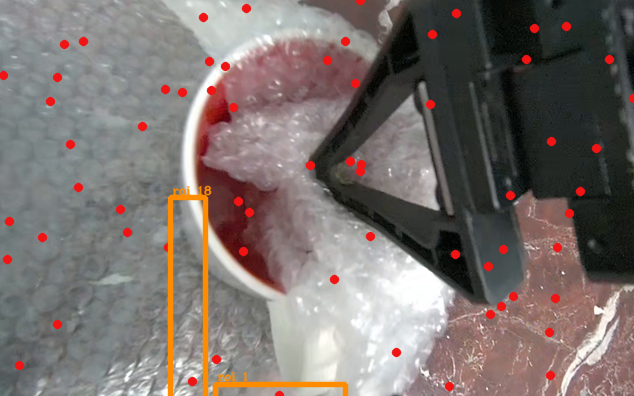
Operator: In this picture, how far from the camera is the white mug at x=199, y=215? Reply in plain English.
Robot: Close to 108 millimetres.
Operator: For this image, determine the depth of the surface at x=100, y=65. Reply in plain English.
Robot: About 189 millimetres.
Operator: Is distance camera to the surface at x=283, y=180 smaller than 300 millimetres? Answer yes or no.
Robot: yes
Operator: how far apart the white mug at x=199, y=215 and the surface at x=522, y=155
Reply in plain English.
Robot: About 81 millimetres apart.
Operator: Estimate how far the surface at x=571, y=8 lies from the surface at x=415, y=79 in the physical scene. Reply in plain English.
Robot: 34 millimetres or so.
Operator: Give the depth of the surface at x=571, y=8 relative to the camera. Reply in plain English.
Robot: Around 68 millimetres.
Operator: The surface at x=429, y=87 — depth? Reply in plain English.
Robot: That's 80 millimetres.
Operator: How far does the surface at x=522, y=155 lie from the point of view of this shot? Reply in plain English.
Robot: Depth: 82 millimetres.
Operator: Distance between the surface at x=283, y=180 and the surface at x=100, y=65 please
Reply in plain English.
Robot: It's about 115 millimetres.
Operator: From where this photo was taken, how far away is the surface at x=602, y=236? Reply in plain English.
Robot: It's about 75 millimetres away.
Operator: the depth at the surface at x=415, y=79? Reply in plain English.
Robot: Approximately 92 millimetres.
